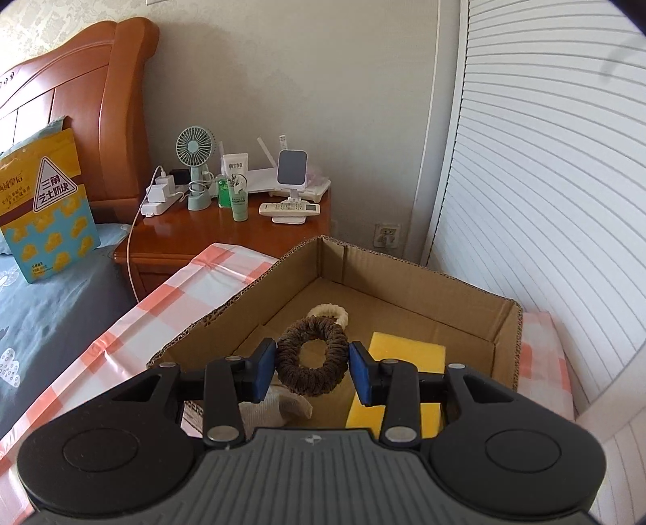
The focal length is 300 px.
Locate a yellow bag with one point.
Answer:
[44, 201]

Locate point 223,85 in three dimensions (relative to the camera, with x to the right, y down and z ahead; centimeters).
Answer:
(-25.6, -54.6, 70.6)

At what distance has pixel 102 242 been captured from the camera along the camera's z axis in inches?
25.12

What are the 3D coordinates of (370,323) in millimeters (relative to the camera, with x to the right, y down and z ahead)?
(64, 51, 331)

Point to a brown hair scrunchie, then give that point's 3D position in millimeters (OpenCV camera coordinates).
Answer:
(291, 355), at (-10, 35, 133)

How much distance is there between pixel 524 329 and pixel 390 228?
67.3 cm

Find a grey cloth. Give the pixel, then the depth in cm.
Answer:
(279, 408), 21.1 cm

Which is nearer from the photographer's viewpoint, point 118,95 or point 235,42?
point 118,95

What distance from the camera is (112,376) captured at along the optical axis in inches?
10.50

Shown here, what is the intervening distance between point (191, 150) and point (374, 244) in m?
0.65

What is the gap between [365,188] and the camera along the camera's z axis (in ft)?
2.92

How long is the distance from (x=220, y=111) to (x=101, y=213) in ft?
1.49

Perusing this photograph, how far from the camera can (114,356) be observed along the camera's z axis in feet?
0.94

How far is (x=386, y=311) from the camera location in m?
0.35

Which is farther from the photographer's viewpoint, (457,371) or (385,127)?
(385,127)

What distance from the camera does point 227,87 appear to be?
0.71 m

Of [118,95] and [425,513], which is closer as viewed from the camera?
[425,513]

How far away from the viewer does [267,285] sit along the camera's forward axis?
12.08 inches

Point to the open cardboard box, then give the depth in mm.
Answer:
[408, 282], 330 mm

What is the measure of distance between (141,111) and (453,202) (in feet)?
2.93

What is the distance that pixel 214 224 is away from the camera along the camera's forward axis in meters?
0.66
